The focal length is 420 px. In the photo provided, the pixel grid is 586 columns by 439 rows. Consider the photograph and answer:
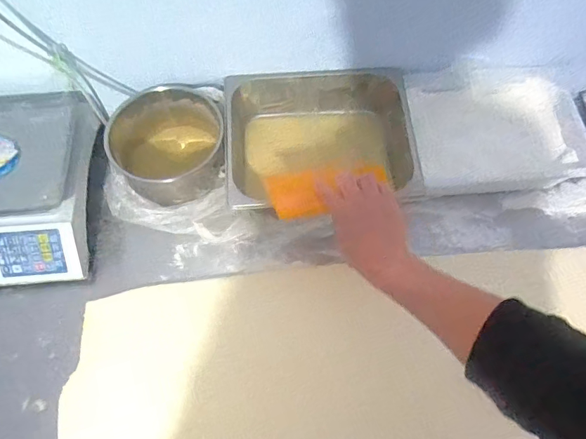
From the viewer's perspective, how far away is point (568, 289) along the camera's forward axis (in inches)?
26.62

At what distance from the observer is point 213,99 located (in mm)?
734

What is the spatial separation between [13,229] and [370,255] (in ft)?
1.837

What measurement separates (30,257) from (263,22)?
1.813ft

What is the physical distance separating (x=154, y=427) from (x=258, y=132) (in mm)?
532

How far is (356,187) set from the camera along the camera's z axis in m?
0.573

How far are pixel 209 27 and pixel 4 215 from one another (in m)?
0.457

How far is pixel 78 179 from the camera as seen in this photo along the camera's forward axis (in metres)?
0.710

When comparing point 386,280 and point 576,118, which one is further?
point 576,118

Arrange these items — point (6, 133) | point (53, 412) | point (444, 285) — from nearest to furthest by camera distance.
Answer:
point (444, 285)
point (53, 412)
point (6, 133)

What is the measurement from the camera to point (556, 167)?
74.4 centimetres

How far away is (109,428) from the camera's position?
0.622 meters

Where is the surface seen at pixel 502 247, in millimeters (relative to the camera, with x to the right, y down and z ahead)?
(374, 50, 745)

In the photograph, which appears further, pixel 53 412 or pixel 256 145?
pixel 256 145

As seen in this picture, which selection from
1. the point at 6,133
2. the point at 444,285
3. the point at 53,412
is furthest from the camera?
the point at 6,133

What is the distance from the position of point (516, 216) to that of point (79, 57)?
81.4 centimetres

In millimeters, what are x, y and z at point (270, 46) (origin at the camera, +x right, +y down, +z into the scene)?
(-41, -310, 748)

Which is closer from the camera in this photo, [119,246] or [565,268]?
[565,268]

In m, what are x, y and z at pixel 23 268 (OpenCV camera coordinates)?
(-0.439, 0.081, 0.681)

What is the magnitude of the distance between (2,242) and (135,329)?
25.6 centimetres

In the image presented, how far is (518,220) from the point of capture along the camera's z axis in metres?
0.767

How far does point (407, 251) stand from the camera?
0.516 meters

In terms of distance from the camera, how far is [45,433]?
624 mm
